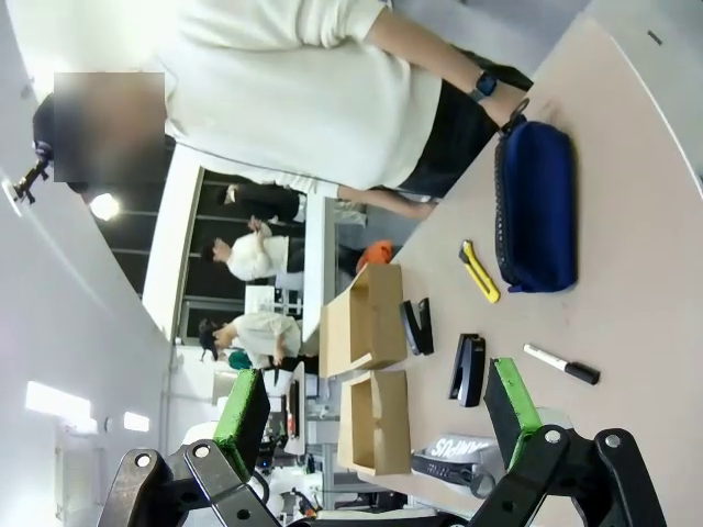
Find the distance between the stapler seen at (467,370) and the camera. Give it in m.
0.60
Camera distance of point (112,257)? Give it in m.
3.45
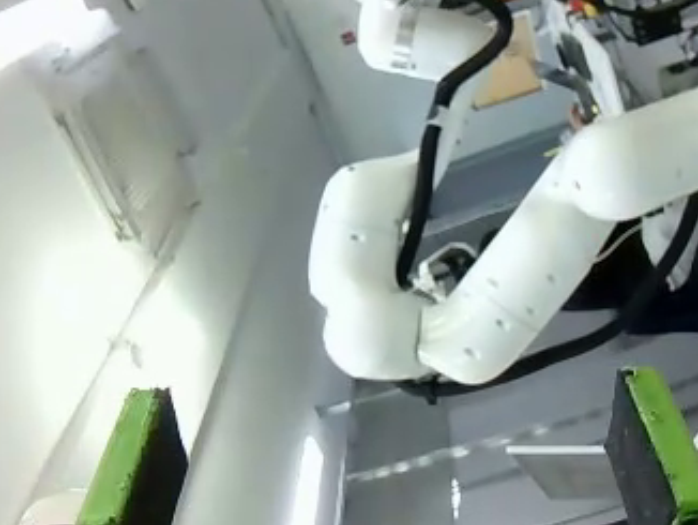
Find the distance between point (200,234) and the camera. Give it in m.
3.60
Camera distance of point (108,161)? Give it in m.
2.89
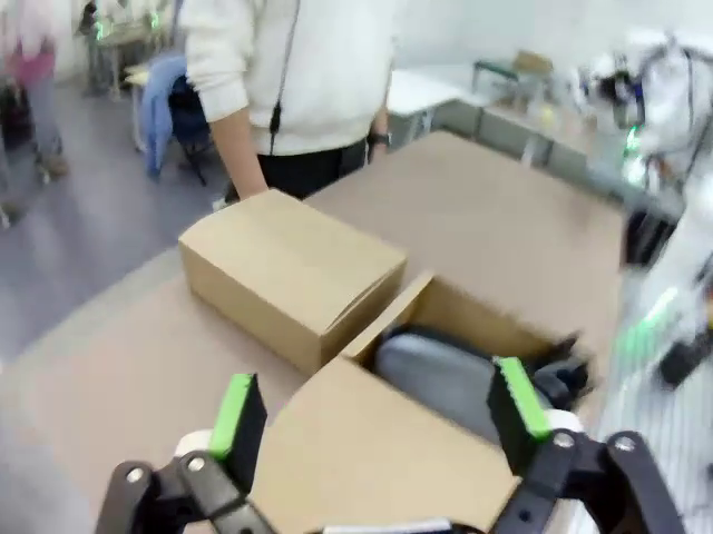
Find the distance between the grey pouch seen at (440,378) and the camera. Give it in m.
0.41
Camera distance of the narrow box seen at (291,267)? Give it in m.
0.46
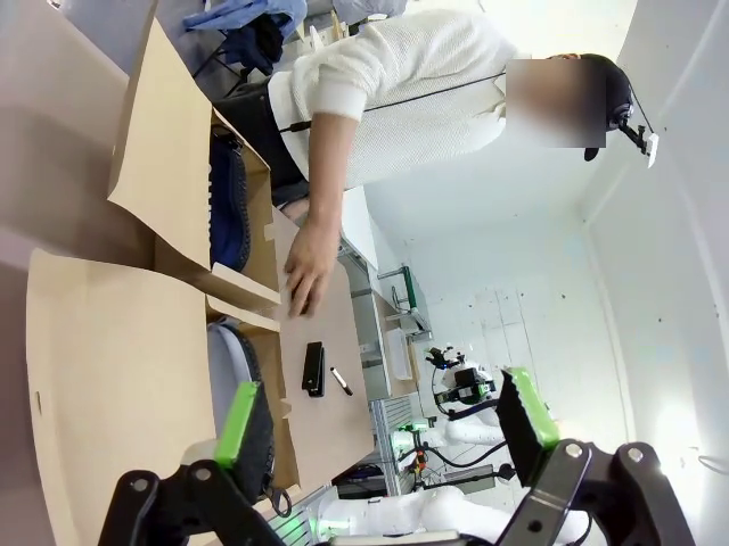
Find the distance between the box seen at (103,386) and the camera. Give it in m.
0.26
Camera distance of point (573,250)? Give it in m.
3.68
